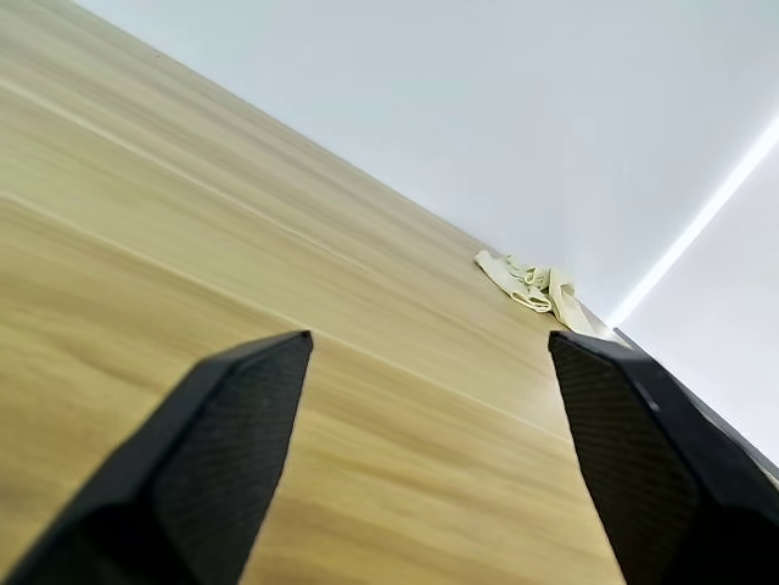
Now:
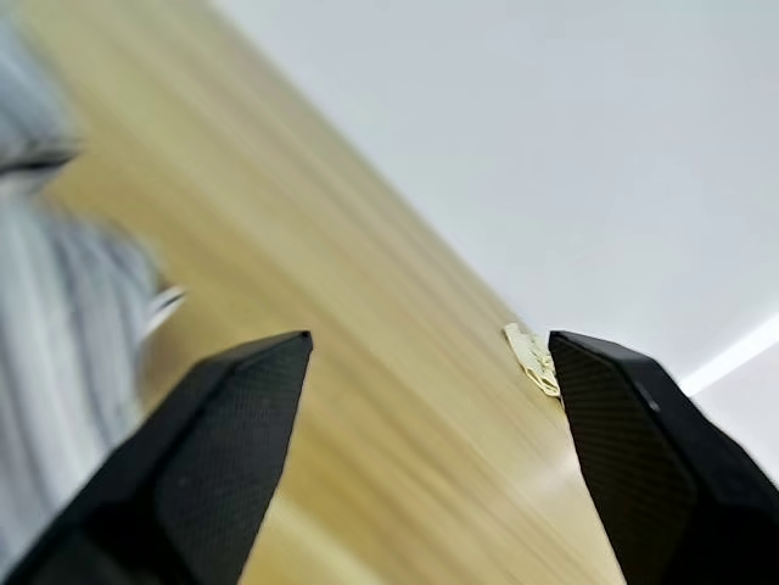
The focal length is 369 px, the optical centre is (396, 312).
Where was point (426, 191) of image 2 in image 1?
[349, 124]
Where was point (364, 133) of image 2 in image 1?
[255, 73]
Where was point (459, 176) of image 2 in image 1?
[379, 94]
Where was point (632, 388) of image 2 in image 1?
on the gripper
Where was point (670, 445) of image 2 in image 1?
on the gripper
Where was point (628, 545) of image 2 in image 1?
on the gripper
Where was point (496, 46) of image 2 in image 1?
out of view
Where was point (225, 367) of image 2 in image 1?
on the gripper
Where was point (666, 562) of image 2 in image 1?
on the gripper
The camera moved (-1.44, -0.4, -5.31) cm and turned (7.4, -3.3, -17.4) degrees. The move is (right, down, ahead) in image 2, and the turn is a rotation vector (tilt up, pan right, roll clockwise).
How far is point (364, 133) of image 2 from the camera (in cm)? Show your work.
In image 1: (255, 73)
Lens distortion: small
Without the rotation = (255, 73) rotated by (-7.4, 3.3, 17.4) degrees = (352, 113)
Disparity in y = 113 − 133 = -20 px
Pixels from centre = 113 − 312 = -199 px
Depth = (focal length × move down − pixels from centre × move ahead) ÷ disparity = (369 × (-0.4) − (-199) × (-5.31)) ÷ (-20) = (-147.6 − 1056.69) ÷ (-20) = -1204.29 ÷ (-20) = 60.2 cm
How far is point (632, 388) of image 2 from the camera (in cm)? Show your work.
In image 1: it moves with the camera, so can't triangulate
Estimated depth ≈ 6.4 cm
